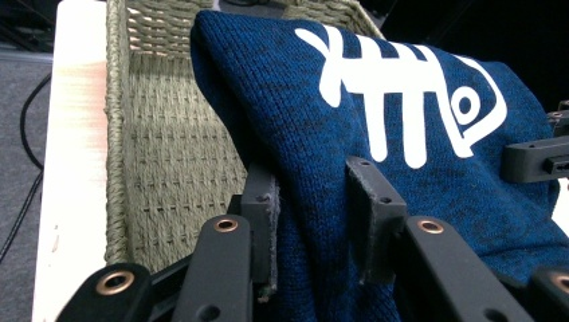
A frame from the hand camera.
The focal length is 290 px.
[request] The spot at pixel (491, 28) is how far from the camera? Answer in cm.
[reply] Looks like 137.0 centimetres.
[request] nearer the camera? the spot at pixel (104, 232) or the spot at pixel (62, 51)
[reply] That's the spot at pixel (104, 232).
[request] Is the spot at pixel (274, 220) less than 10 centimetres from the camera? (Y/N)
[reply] Y.
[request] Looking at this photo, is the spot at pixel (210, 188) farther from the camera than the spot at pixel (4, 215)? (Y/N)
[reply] N.
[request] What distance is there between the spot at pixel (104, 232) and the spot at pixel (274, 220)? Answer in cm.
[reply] approx 20.3 centimetres
